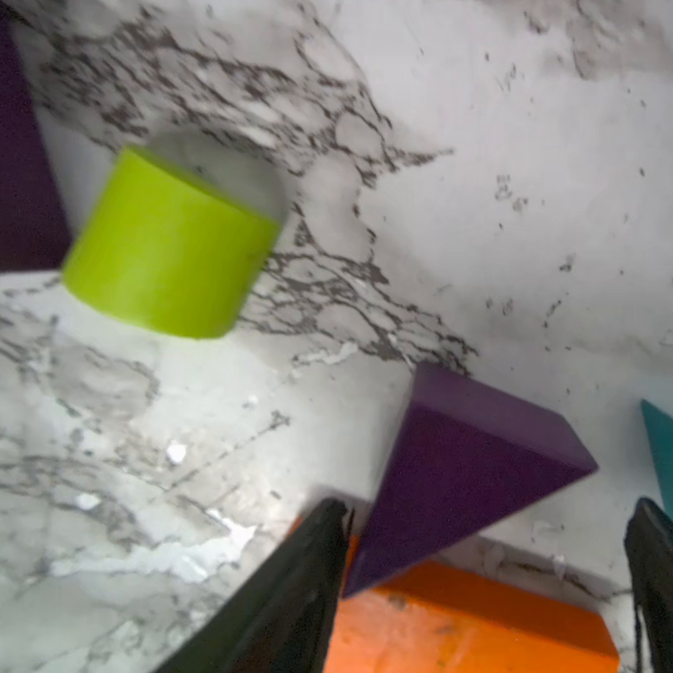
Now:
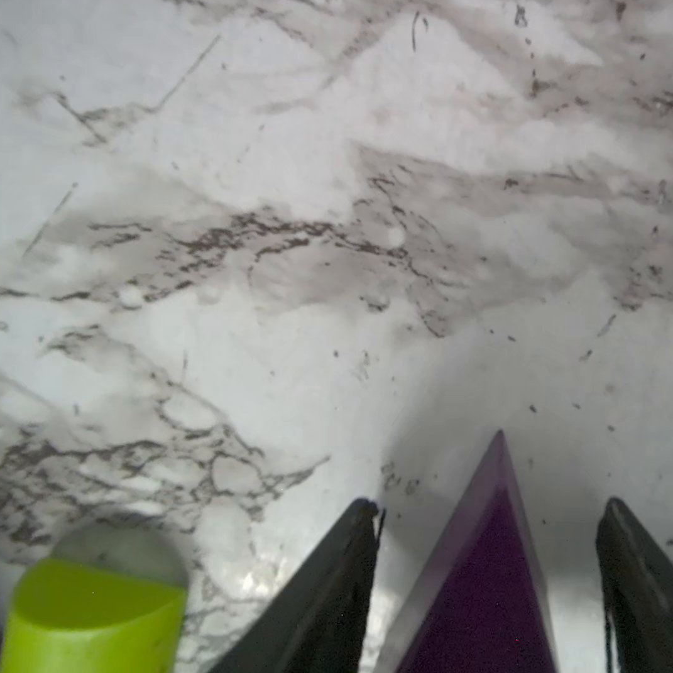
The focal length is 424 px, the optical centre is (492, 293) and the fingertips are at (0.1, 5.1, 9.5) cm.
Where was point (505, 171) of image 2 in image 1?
out of view
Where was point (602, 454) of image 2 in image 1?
out of view
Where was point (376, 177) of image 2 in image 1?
out of view
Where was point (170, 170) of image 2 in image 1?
out of view
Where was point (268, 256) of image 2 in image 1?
out of view
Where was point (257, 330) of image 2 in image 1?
[419, 5]
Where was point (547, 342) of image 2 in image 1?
[671, 118]
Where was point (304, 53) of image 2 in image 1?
out of view
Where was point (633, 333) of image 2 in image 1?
out of view
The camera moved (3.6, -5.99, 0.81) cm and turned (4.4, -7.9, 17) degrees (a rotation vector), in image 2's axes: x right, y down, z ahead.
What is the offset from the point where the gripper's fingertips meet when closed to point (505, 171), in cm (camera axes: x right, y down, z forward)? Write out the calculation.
In image 1: out of view, so can't triangulate
Depth by eye ≈ 10.2 cm
Right of the camera ≈ 0.3 cm
Down from the camera ≈ -2.7 cm
Offset = (right, down, depth) - fingertips = (0.3, -2.7, 10.2) - (0.1, 5.1, 9.5) = (0.2, -7.8, 0.7) cm
Is that point where the fingertips would close? no
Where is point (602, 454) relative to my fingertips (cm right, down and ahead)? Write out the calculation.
In image 1: out of view, so can't triangulate
Depth by eye ≈ 10.1 cm
Right of the camera ≈ 2.6 cm
Down from the camera ≈ 3.6 cm
Offset = (right, down, depth) - fingertips = (2.6, 3.6, 10.1) - (0.1, 5.1, 9.5) = (2.5, -1.5, 0.6) cm
Is that point where the fingertips would close? maybe
